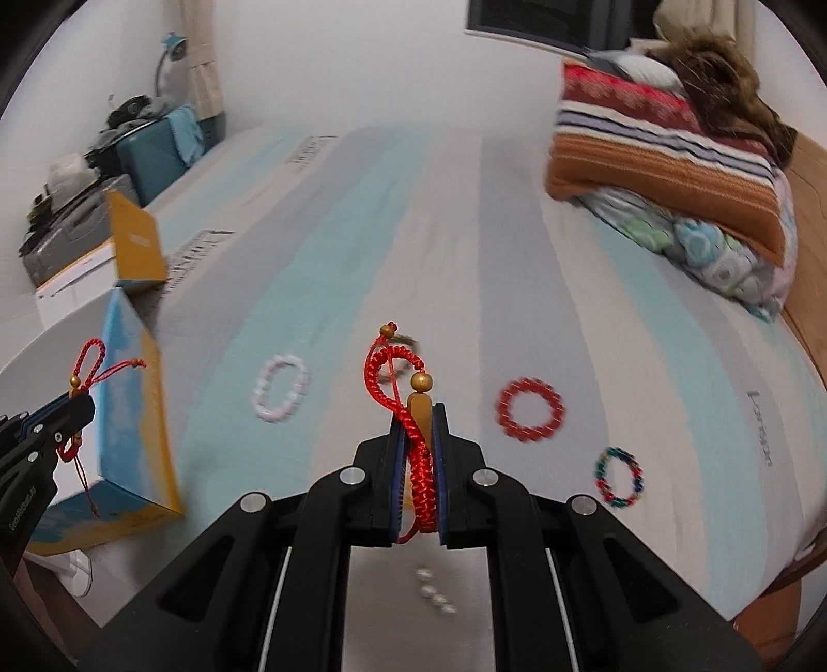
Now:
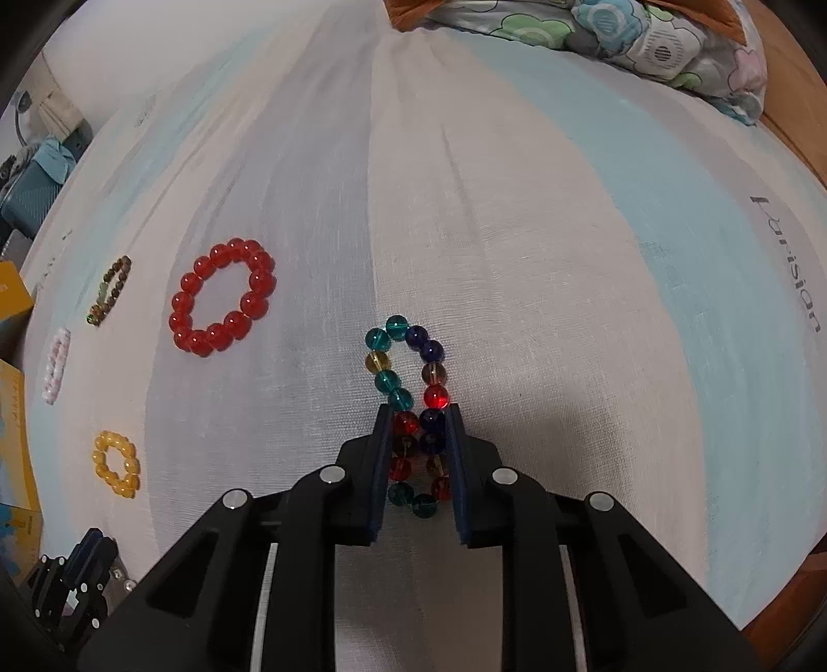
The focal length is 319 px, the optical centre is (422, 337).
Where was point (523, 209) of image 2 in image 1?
[651, 401]
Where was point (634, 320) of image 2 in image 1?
[684, 453]
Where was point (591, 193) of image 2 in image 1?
[674, 394]
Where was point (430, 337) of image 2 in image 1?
[625, 451]
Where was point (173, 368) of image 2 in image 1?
[500, 444]
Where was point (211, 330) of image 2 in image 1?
[535, 429]
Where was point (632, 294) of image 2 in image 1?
[684, 443]
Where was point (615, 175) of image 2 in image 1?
[684, 384]
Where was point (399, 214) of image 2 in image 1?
[609, 393]
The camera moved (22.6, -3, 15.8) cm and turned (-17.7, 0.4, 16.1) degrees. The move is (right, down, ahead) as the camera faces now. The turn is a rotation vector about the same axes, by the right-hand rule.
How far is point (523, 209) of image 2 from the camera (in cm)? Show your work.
Match in image 1: (651, 401)
Lens distortion: too large to triangulate
Depth ≈ 15.9 cm
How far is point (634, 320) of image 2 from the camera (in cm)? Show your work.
Match in image 1: (684, 453)
Lens distortion: too large to triangulate
Depth ≈ 12.6 cm
